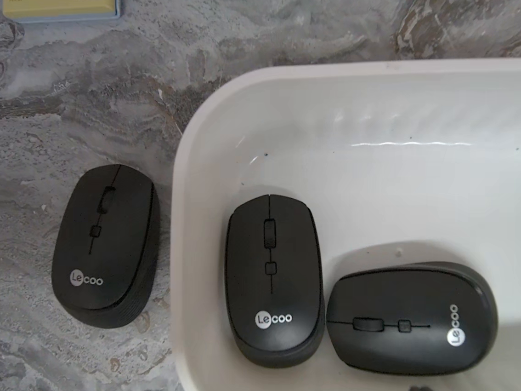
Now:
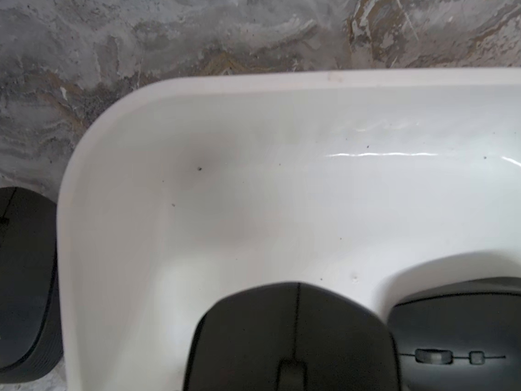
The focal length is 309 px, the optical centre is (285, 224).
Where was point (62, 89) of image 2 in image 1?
[159, 90]
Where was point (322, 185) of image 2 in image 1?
[369, 170]
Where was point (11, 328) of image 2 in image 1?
[111, 274]
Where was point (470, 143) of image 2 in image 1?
[503, 135]
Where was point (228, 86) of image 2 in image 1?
[307, 74]
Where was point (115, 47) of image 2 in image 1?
[203, 58]
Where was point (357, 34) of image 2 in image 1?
[402, 46]
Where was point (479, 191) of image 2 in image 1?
[513, 179]
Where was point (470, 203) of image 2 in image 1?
[504, 189]
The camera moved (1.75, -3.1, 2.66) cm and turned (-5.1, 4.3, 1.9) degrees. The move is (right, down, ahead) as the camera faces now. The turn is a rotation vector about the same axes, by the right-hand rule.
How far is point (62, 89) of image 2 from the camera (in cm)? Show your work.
Same point in image 1: (159, 90)
Lens distortion: small, but non-square pixels can throw off triangulation
Depth ≈ 16.8 cm
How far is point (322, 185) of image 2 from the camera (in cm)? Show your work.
Same point in image 1: (369, 170)
Lens distortion: small
Without the rotation = (369, 170) rotated by (5.1, -4.3, -1.9) degrees = (344, 140)
Disparity in y = 140 - 185 = -45 px
Pixels from centre = 140 - 224 = -84 px
Depth = (focal length * move down - pixels from centre * move ahead) / disparity = (309 * (-3.1) - (-84) * 2.66) / (-45) = (-957.9 - (-223.44)) / (-45) = -734.46 / (-45) = 16.3 cm
